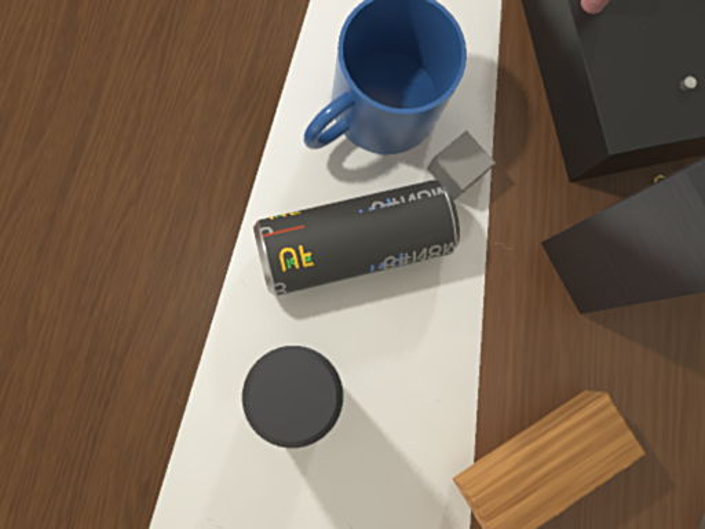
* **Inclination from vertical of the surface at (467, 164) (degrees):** 90
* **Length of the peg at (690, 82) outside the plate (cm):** 0.6
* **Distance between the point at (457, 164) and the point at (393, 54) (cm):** 10.4
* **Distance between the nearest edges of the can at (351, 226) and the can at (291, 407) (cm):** 3.7
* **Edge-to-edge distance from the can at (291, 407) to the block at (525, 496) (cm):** 10.0
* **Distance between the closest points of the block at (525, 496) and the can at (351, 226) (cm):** 13.2
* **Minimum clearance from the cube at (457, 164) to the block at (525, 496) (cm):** 16.6
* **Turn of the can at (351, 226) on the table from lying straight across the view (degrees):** 14
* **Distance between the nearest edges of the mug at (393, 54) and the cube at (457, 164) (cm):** 1.7
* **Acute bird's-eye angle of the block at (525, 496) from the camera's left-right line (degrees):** 32
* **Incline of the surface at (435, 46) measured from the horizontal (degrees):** 90
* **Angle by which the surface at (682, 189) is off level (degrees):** 90
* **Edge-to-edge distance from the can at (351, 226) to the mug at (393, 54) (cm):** 3.1
